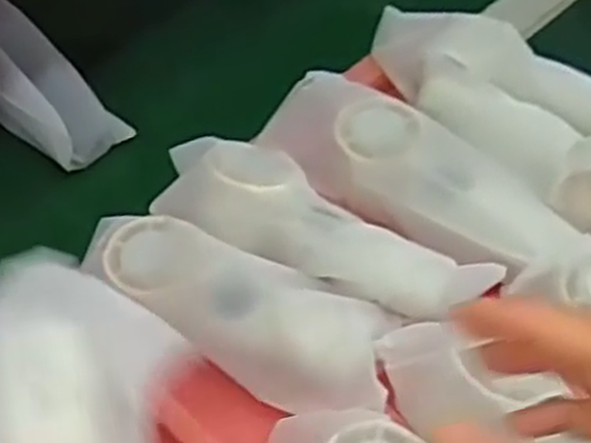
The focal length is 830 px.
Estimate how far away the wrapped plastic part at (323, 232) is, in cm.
46.9
